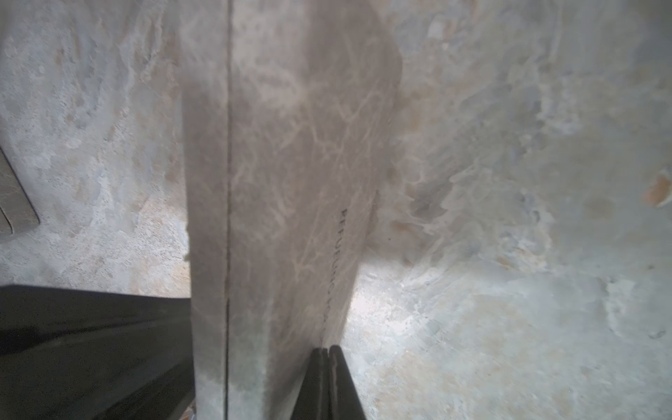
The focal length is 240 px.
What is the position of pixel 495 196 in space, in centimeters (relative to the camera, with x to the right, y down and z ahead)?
(7.1, -0.9, 9.8)

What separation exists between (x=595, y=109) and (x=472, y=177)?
0.04m

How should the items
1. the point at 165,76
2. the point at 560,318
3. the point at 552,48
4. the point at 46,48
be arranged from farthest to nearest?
the point at 46,48 → the point at 165,76 → the point at 560,318 → the point at 552,48

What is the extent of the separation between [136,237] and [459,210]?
0.738 feet

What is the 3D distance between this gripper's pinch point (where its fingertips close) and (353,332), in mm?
47

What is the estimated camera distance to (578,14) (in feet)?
0.25

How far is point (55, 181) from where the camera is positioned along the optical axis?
20.4 cm

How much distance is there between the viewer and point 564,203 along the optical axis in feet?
0.30

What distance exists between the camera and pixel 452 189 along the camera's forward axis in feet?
0.34

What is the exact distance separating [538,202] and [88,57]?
26.6 centimetres

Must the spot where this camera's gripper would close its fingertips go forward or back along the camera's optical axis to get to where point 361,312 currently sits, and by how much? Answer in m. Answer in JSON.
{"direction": "forward", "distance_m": 0.038}

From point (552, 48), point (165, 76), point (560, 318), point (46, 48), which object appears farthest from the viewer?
point (46, 48)

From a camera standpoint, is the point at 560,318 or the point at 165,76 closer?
the point at 560,318

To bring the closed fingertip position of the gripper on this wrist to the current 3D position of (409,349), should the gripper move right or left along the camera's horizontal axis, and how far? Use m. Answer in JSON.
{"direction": "right", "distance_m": 0.045}

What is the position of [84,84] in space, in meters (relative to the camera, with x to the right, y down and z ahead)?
(-0.168, -0.087, 0.163)

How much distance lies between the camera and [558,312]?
0.10 metres

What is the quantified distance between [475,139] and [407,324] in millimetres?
90

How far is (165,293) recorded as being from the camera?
0.629 feet

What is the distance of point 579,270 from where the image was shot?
9.6 centimetres

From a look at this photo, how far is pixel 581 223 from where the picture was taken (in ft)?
0.30

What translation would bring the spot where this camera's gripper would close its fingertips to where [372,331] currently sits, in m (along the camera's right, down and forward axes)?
(0.025, 0.010, 0.040)

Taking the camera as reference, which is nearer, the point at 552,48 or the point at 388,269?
the point at 552,48

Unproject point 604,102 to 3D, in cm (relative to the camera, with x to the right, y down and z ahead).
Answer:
(9.5, -3.7, 8.1)

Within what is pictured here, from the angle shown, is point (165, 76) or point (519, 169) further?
point (165, 76)

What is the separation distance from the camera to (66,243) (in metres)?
0.22

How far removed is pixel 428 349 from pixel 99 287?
288 mm

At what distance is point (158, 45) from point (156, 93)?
0.03m
